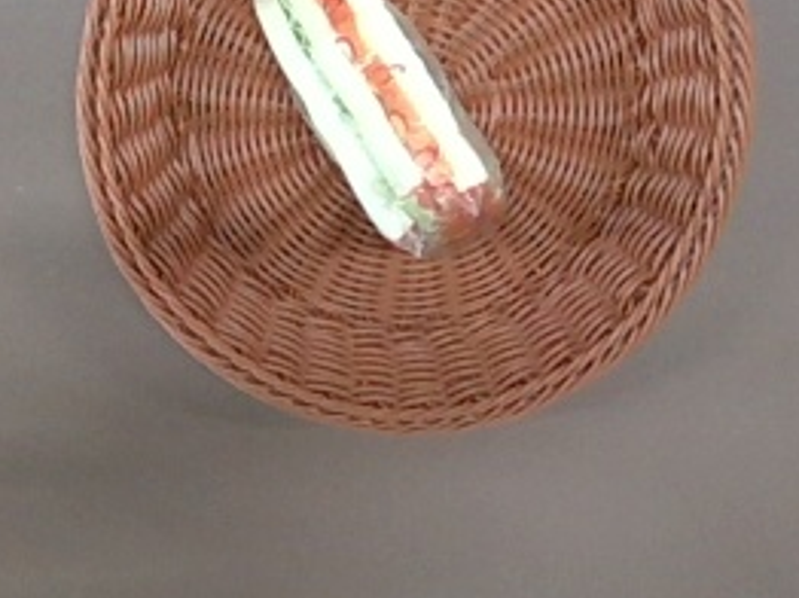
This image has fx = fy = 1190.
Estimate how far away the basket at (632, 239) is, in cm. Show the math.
Physical span ≈ 28.9 cm
Edges: (77, 90), (751, 90)
Span in pixels = 751 - 77 = 674 px
Depth = focal length × physical span / span in pixels = 1190 × 28.9 / 674 = 51.0 cm
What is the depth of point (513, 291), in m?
0.582
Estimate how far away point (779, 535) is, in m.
0.638
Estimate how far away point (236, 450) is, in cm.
62.1
